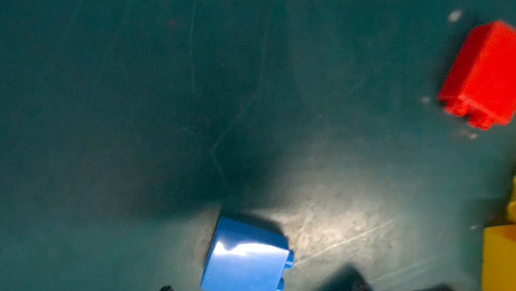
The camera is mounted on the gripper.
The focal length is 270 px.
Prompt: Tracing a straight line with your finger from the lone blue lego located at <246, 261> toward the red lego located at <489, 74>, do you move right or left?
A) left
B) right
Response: B

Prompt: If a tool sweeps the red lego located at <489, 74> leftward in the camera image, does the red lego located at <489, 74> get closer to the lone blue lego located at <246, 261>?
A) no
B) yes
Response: B

